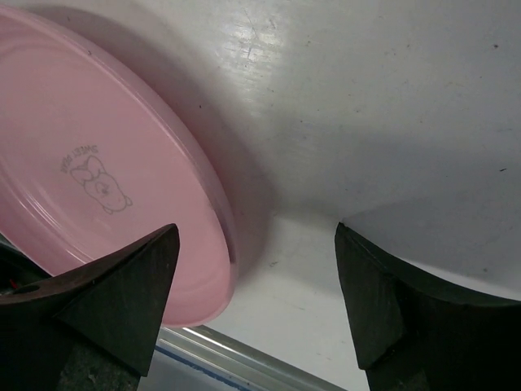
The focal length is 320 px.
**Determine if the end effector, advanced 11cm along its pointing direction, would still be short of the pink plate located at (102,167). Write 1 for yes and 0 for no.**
0

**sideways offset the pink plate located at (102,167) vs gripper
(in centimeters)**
9.1cm to the left

